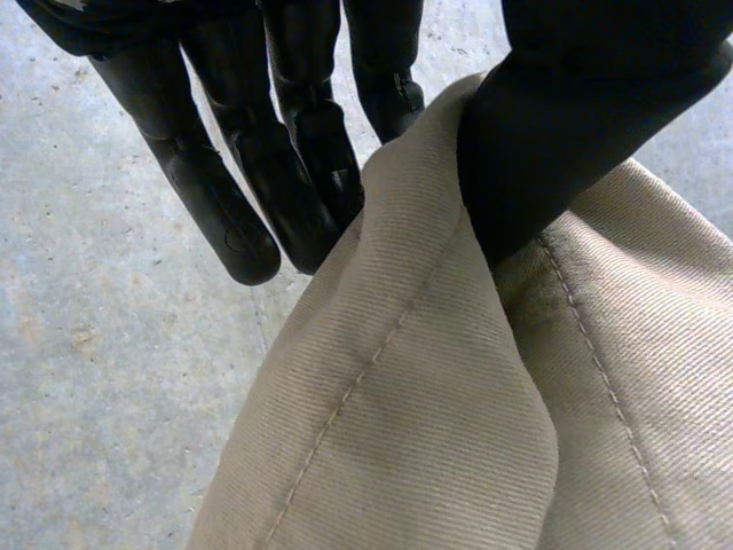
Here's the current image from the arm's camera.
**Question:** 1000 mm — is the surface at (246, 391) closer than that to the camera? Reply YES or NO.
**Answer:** YES.

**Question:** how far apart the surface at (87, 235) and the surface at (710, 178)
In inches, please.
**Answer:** 51.0 in.

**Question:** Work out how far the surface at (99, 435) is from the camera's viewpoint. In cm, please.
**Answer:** 61.5 cm.

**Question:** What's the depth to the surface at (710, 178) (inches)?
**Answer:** 41.7 in.

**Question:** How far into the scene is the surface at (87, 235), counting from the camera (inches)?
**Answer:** 24.4 in.

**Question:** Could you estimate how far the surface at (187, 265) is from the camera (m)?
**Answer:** 0.679 m.

